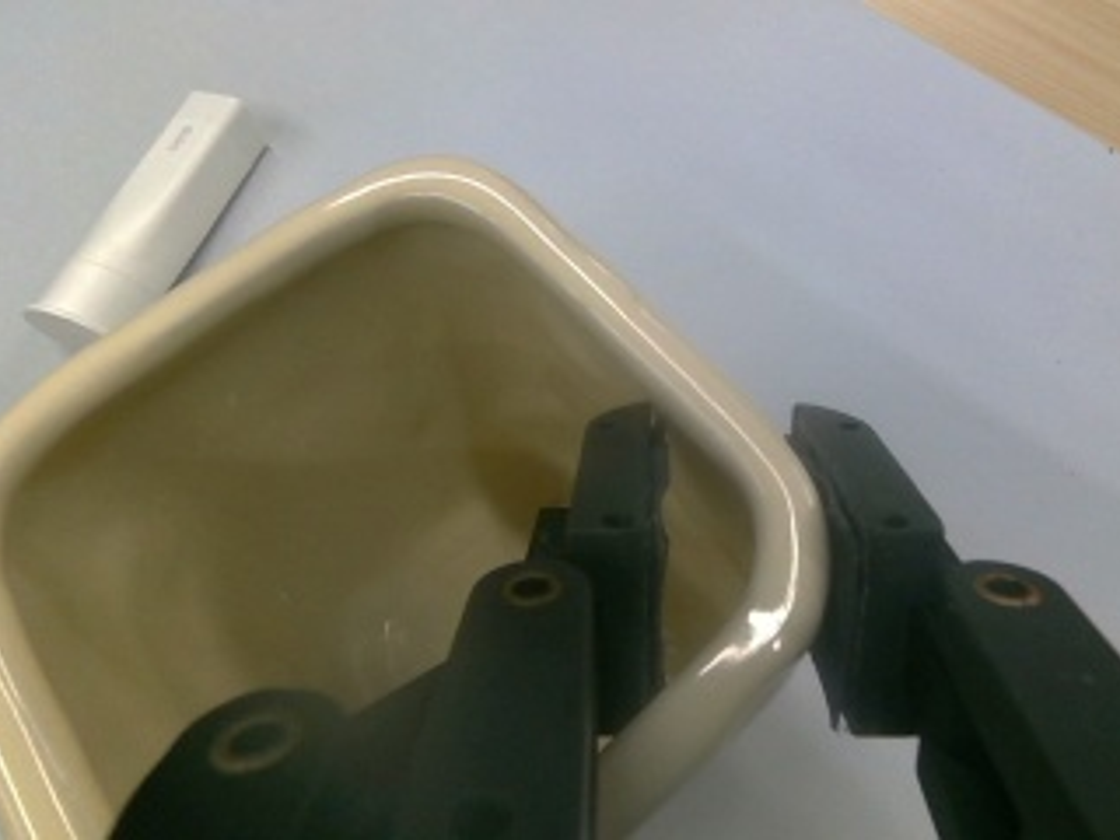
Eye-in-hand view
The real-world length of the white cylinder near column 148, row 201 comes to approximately 9.0 cm.
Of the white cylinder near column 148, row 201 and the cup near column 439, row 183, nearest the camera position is the cup.
